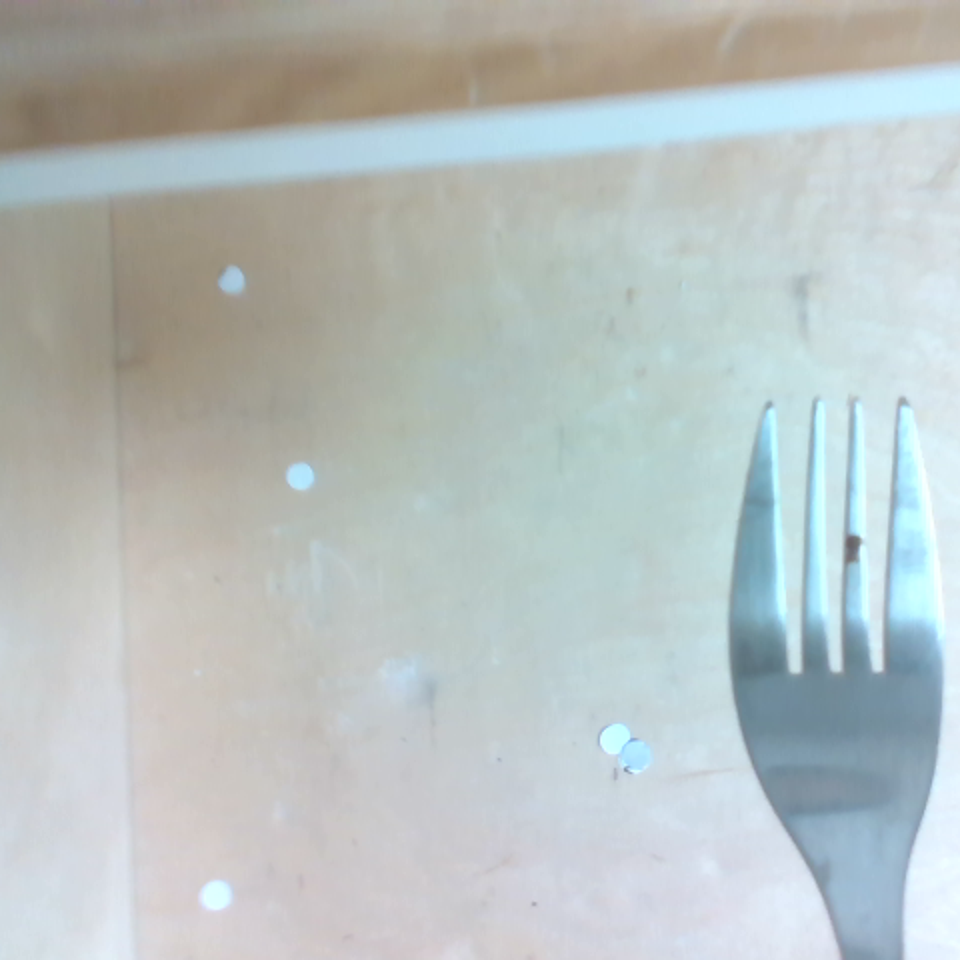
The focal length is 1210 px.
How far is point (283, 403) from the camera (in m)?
0.357
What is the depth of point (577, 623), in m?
0.347
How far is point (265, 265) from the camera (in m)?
0.362
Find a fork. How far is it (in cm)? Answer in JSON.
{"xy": [841, 745], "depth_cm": 33.8}
